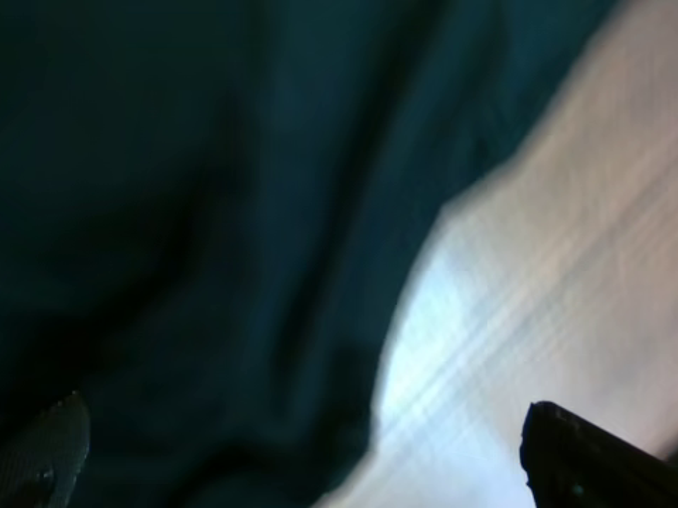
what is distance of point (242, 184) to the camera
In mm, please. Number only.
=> 195
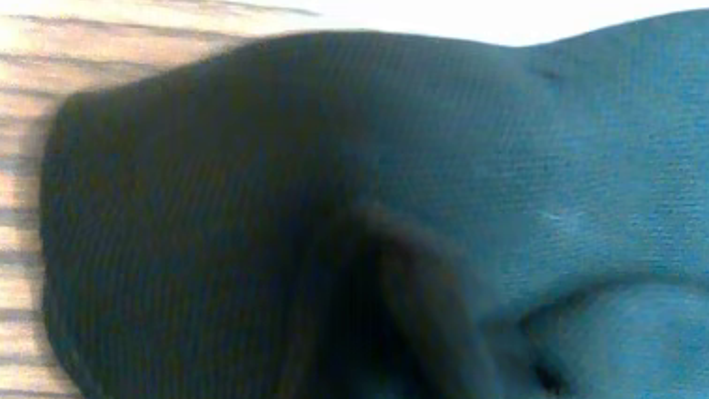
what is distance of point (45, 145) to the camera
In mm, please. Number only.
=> 89
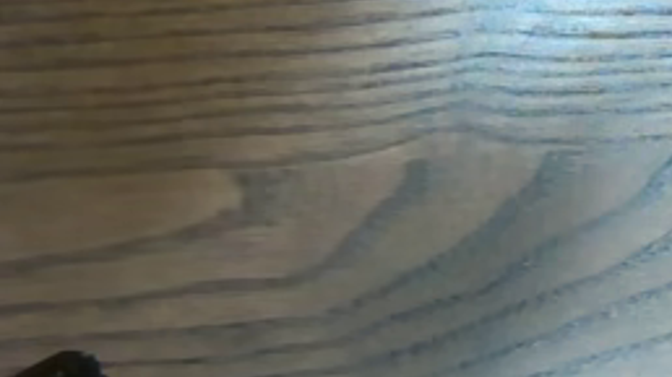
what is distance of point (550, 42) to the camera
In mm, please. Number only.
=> 175
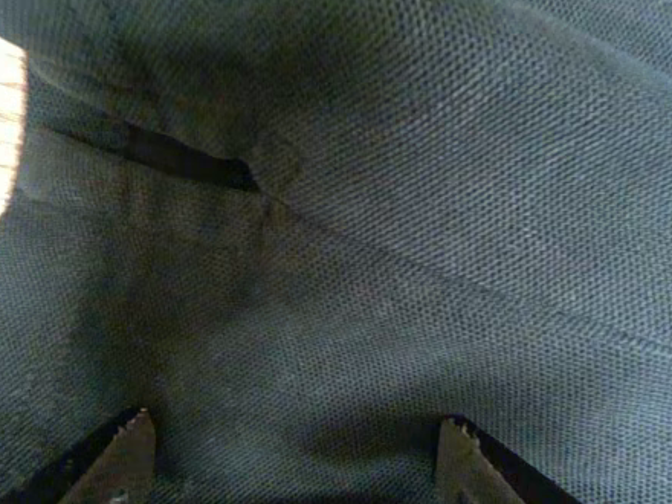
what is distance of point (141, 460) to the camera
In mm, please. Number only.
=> 86
